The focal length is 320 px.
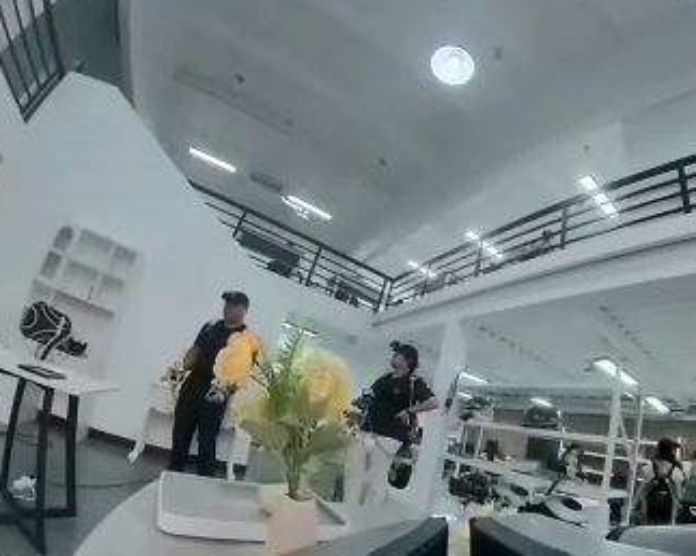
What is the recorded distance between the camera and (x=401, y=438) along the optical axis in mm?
2383

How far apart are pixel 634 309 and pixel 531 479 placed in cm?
202.2

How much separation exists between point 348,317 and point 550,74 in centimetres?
477.9

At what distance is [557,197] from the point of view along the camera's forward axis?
5.170m

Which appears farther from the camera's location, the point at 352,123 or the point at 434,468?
the point at 352,123

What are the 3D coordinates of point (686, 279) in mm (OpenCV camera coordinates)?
(2279, -149, 1502)

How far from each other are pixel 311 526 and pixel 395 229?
7652 millimetres

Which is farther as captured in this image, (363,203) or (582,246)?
(363,203)

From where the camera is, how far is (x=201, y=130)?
23.500ft

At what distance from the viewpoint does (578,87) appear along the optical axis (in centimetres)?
354.4

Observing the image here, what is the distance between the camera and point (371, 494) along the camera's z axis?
7.243ft

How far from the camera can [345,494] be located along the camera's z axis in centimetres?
226.8

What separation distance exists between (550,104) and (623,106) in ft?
3.361

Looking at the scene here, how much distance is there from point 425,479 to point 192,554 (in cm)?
310.9

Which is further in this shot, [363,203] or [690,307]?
[363,203]

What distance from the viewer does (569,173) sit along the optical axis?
4677 millimetres

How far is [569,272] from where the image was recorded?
245.3cm

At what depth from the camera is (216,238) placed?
147.72 inches

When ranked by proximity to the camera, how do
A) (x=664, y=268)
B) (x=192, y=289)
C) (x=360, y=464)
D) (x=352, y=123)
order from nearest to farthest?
(x=664, y=268), (x=360, y=464), (x=192, y=289), (x=352, y=123)

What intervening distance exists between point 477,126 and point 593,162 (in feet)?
6.459

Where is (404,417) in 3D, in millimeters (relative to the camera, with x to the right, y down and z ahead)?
(406, 1094, 2402)

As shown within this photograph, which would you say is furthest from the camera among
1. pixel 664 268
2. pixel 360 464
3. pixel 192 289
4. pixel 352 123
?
pixel 352 123

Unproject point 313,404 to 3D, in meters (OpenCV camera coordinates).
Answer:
(-0.040, 0.128, 0.331)
